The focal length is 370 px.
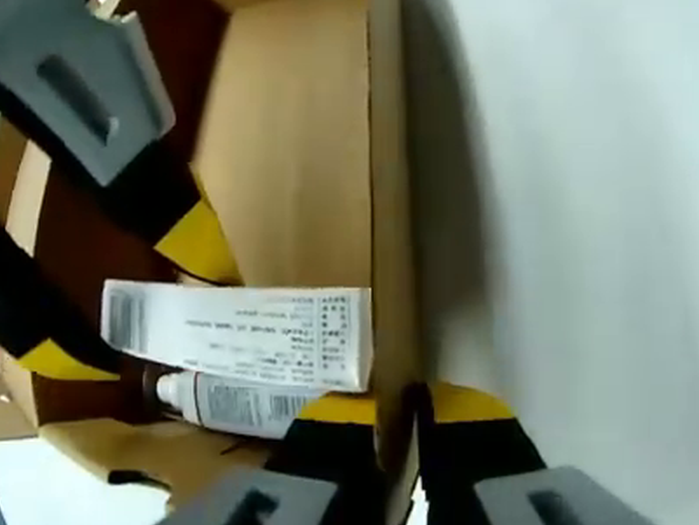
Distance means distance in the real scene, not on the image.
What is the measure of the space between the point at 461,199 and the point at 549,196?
42 mm

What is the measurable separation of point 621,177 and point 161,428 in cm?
25.2

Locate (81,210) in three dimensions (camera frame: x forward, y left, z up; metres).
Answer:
(0.148, 0.137, 0.021)

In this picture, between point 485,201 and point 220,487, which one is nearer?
point 220,487

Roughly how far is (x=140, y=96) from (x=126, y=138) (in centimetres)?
1.1

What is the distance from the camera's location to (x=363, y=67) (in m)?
0.186

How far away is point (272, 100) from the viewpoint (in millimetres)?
201

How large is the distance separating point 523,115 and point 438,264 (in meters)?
0.085

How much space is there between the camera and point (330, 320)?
0.097 m

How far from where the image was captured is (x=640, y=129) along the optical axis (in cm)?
13.3

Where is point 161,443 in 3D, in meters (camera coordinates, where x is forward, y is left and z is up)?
(0.127, 0.081, -0.077)

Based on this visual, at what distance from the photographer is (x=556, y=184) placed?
0.145m

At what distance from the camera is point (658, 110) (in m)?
0.130

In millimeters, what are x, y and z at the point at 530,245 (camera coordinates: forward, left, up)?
(146, -78, 6)

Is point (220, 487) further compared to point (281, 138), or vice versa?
point (281, 138)

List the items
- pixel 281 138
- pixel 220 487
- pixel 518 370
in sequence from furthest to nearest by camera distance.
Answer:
pixel 281 138, pixel 518 370, pixel 220 487

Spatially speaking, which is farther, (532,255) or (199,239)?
(532,255)

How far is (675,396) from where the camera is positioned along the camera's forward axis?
0.363ft

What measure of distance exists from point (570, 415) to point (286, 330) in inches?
4.87

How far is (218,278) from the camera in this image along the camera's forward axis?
0.394 ft

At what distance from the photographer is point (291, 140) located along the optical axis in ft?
0.626

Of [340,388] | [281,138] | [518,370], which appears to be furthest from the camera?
[281,138]

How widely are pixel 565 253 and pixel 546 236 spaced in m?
0.012
